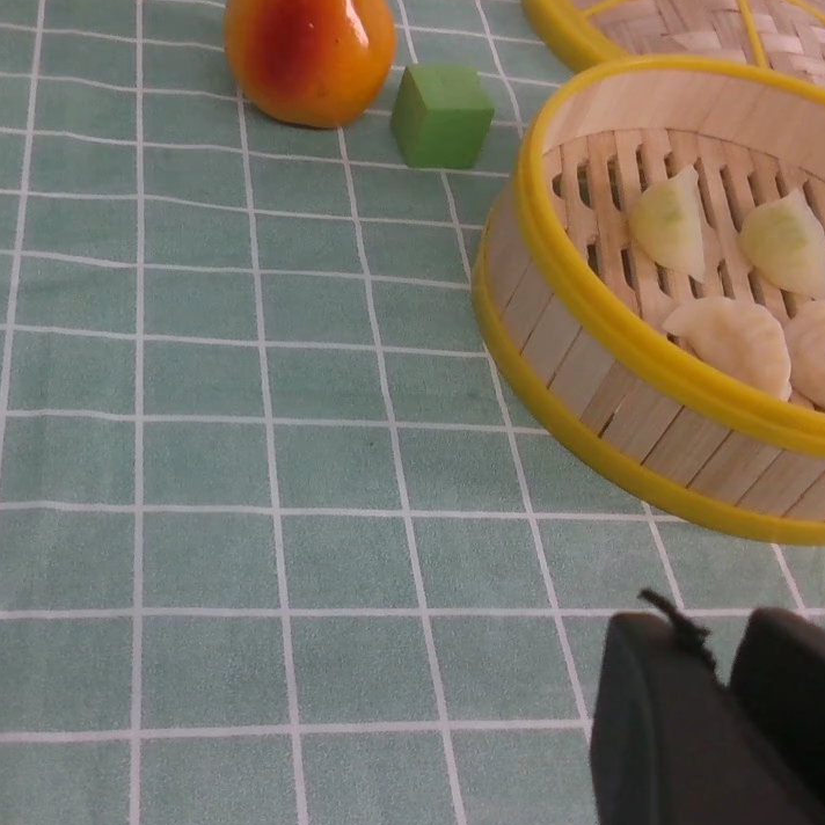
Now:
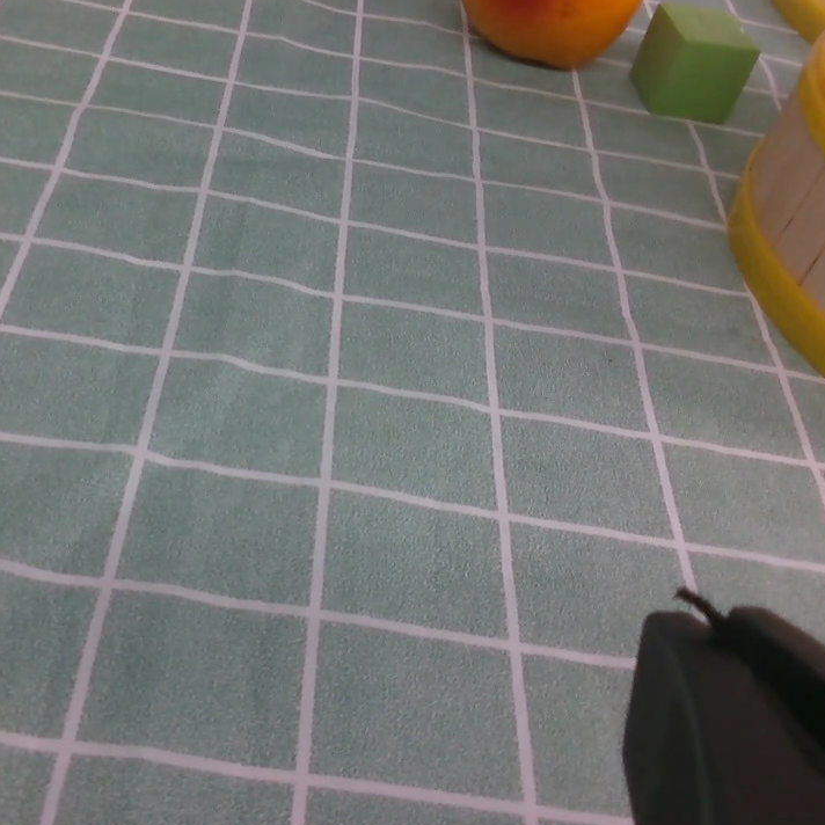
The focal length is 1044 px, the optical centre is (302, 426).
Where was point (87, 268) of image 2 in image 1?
out of view
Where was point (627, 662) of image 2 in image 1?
[380, 724]
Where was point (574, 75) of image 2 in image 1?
[339, 134]
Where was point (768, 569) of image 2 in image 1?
[491, 621]
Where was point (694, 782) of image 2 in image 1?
on the gripper
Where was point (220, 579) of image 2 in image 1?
[58, 717]
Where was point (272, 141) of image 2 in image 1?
[69, 258]
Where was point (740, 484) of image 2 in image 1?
[473, 546]
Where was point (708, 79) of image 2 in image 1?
[452, 138]
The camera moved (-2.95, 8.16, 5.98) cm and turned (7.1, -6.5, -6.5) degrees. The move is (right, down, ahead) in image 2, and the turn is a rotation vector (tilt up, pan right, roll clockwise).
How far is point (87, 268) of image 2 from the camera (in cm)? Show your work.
In image 1: out of view, so can't triangulate
Estimated depth ≈ 31.4 cm
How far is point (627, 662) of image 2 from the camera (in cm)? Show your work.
In image 1: (380, 724)
Lens distortion: small
Without the rotation = (380, 724) rotated by (-7.1, 6.5, 6.5) degrees = (463, 889)
Disparity in y = 889 − 662 = 227 px
Pixels from centre = 889 − 426 = 463 px
Depth = (focal length × move down − pixels from centre × move ahead) / disparity = (1044 × 8.16 − 463 × 5.98) / 227 = (8519.04 − 2768.74) / 227 = 5750.3 / 227 = 25.3 cm
